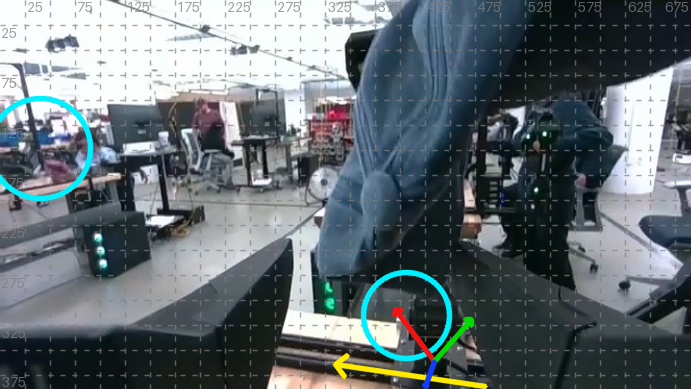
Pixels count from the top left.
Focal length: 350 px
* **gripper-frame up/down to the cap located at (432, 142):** up: 0.037 metres
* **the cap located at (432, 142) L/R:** right
